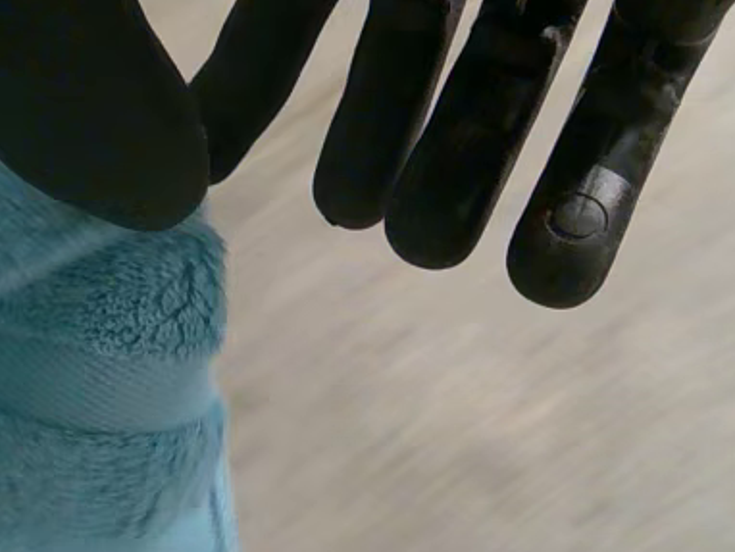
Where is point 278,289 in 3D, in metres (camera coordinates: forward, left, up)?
(0.569, 0.068, -0.010)

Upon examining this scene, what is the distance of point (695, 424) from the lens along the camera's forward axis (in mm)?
568

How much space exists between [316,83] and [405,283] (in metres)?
0.188

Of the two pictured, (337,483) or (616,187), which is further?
(337,483)

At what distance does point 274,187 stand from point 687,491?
379 mm

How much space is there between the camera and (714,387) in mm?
579

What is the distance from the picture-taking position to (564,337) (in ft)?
1.903

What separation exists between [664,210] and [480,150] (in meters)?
0.544

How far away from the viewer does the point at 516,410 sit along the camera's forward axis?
55.6 centimetres

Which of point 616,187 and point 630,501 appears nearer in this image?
point 616,187

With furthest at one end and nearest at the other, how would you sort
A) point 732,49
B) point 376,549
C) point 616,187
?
point 732,49 > point 376,549 > point 616,187

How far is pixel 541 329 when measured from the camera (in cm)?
58.0

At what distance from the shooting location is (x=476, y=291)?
1.921 feet

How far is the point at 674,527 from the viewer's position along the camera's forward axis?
1.768 feet

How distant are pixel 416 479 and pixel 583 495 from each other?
11.9 cm

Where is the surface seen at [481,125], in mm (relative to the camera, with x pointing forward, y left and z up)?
(132, -19, 26)

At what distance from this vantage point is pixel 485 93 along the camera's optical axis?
0.131m

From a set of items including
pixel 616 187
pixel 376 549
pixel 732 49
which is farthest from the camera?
pixel 732 49

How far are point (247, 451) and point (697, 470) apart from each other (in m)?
0.323

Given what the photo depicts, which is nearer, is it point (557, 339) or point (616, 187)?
point (616, 187)

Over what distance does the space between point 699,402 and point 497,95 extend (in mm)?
510

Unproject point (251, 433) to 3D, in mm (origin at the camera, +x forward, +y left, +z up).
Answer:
(530, 82, -111)

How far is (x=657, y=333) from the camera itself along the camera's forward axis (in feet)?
1.933
